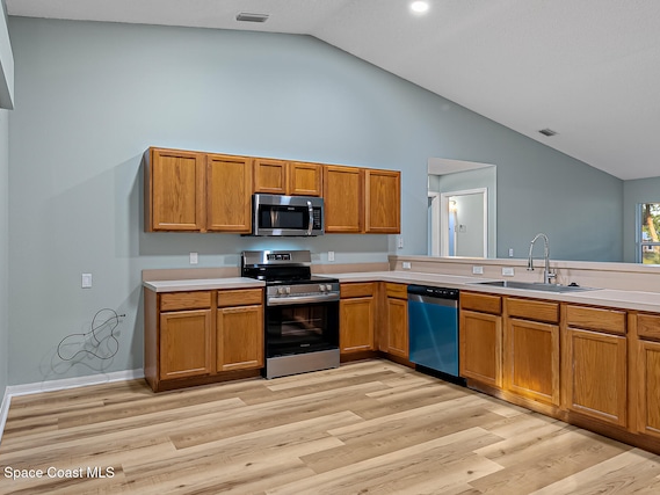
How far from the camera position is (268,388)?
396cm

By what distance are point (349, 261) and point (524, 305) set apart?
2.34 m

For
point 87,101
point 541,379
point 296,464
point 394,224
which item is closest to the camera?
point 296,464

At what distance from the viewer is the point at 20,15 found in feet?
12.6

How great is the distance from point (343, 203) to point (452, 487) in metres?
3.12

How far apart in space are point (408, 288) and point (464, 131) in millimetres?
2787

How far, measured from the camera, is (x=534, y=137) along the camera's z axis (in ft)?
22.7

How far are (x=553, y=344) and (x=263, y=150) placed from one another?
10.4ft

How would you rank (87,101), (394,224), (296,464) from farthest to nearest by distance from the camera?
(394,224)
(87,101)
(296,464)

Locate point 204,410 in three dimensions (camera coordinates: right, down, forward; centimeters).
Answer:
(-90, 117, 346)

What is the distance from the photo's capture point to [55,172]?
3.96 m

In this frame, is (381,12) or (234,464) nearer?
(234,464)

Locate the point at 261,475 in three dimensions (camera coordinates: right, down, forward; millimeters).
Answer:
(-355, 1184, 2505)

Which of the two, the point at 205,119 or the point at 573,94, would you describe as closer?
the point at 205,119

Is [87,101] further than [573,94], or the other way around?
[573,94]

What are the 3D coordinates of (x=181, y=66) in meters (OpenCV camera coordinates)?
(-1.37, -1.67, 4.46)

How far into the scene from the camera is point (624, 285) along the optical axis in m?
3.36

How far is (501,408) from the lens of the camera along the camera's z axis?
3.49 m

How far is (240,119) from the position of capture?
4.75 m

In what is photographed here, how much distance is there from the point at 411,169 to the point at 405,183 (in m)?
0.20

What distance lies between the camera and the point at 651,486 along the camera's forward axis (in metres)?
2.40

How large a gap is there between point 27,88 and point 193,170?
1.42m

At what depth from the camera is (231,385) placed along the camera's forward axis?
4060mm
